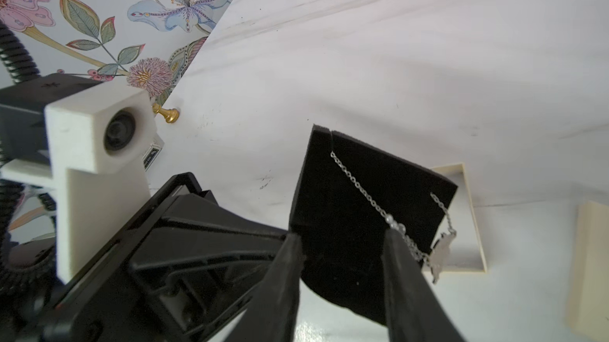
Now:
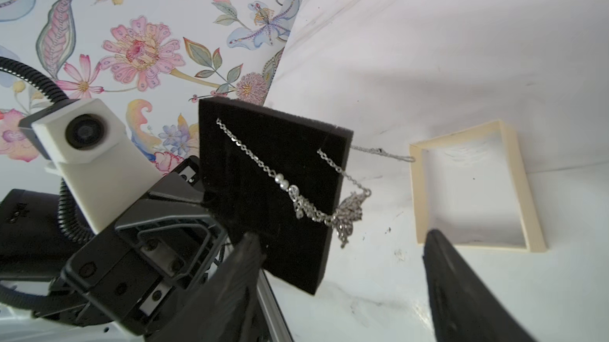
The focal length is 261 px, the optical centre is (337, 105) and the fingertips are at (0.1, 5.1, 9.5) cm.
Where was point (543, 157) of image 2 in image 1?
[484, 194]
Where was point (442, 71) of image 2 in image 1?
[400, 109]
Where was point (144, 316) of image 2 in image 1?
out of view
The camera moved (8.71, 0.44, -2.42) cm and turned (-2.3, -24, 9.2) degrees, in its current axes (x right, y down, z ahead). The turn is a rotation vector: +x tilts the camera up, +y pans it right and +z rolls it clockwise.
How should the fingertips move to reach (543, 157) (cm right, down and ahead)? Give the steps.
Same point in image 1: (484, 194)
Lens distortion: small
Corrected for the turn = (484, 194) rotated by (2.3, 24, -9.2) degrees = (705, 174)
Parallax in x = 705 - 543 = 162 px
Pixels from centre = 705 - 337 = 368 px
Depth = (focal length * move right - pixels from centre * move ahead) / parallax = (261 * 8.71 - 368 * (-2.42)) / 162 = (2273.31 - (-890.56)) / 162 = 3163.87 / 162 = 19.5 cm
Right of the camera ~ 15.4 cm
Down from the camera ~ 3.6 cm
From the fingertips = (right, down, depth) - fingertips = (15.4, 3.6, 19.5) - (0.1, 5.1, 9.5) = (15.3, -1.5, 10.0) cm
Between the fingers? no
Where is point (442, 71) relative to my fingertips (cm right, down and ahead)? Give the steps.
Same point in image 1: (400, 109)
Lens distortion: small
Corrected for the turn = (400, 109) rotated by (2.3, 24, -9.2) degrees = (536, 75)
Parallax in x = 536 - 442 = 94 px
Pixels from centre = 536 - 337 = 199 px
Depth = (focal length * move right - pixels from centre * move ahead) / parallax = (261 * 8.71 - 199 * (-2.42)) / 94 = (2273.31 - (-481.58)) / 94 = 2754.89 / 94 = 29.3 cm
Right of the camera ~ 11.7 cm
Down from the camera ~ -3.6 cm
From the fingertips = (right, down, depth) - fingertips = (11.7, -3.6, 29.3) - (0.1, 5.1, 9.5) = (11.6, -8.7, 19.8) cm
Between the fingers? no
